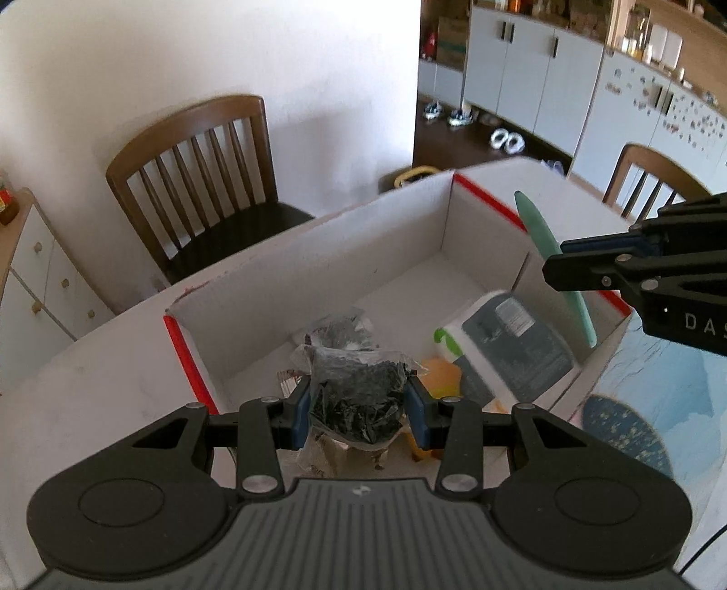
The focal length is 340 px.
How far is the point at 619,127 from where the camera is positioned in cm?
128.1

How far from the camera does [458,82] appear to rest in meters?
2.12

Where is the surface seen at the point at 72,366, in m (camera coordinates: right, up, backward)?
(-0.334, -0.079, -0.286)

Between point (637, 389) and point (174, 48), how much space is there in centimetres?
106.9

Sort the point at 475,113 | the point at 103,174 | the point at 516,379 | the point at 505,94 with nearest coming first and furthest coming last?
the point at 516,379, the point at 103,174, the point at 505,94, the point at 475,113

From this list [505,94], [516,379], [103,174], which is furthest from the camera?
[505,94]

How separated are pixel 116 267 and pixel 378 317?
952mm

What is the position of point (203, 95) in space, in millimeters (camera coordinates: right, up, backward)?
(-404, 536, -702)

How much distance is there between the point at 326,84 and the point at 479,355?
955 millimetres

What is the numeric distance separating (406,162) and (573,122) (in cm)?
123.8

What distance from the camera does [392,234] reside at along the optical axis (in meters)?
0.30

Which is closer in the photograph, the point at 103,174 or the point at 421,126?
the point at 103,174

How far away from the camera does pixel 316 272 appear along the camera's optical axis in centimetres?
26.9

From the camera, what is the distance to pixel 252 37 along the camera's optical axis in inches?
25.78

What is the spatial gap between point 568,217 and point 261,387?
1.522 feet

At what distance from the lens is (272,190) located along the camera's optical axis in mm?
969

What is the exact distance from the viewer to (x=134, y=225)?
69.8cm

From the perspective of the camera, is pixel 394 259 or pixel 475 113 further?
pixel 475 113

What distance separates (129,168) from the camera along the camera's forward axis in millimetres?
615

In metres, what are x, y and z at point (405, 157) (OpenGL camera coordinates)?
(0.194, 0.582, -1.294)

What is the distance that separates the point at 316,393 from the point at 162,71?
88.9 centimetres

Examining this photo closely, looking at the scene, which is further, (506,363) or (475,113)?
(475,113)

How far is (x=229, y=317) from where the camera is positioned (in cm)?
23.9
